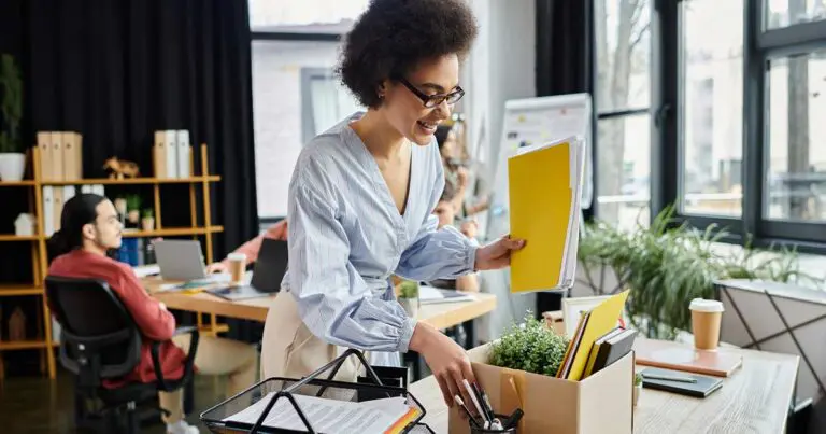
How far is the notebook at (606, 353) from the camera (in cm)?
114.9
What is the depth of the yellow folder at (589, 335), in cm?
113.6
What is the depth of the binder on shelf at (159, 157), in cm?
550.4
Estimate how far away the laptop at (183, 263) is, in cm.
372.7
